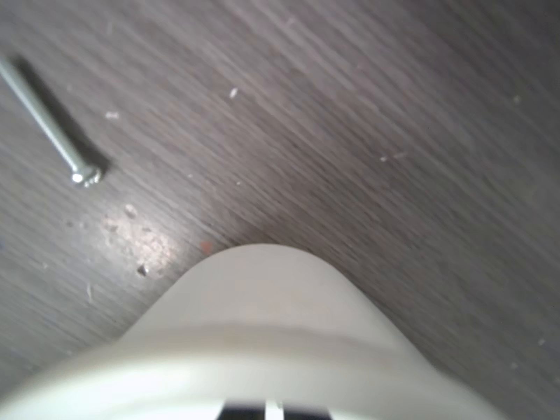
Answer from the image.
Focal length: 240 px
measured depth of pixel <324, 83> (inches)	3.1
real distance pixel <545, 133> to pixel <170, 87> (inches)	5.1
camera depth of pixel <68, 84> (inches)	3.1
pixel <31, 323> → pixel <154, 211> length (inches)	2.8
